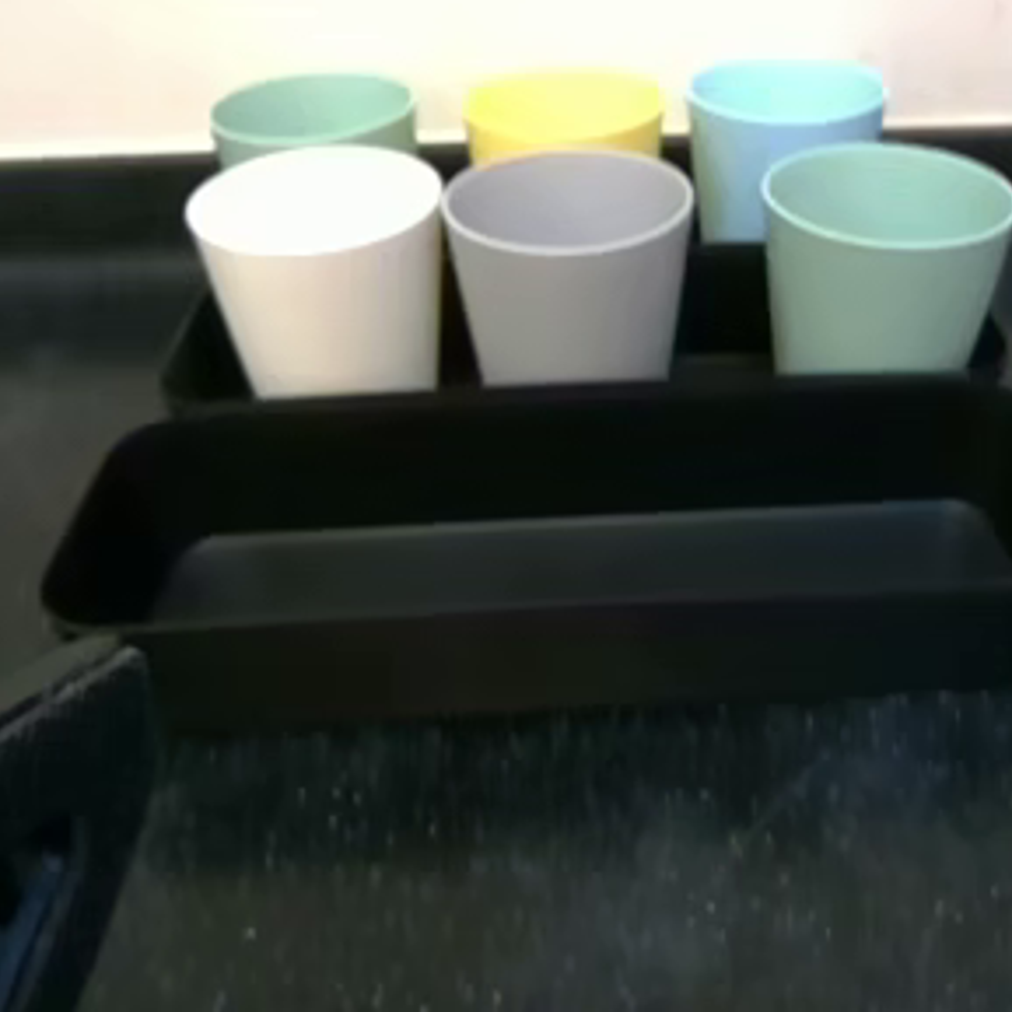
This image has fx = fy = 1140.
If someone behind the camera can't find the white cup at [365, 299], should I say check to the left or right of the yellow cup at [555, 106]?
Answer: left
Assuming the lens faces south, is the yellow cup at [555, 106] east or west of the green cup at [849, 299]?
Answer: east
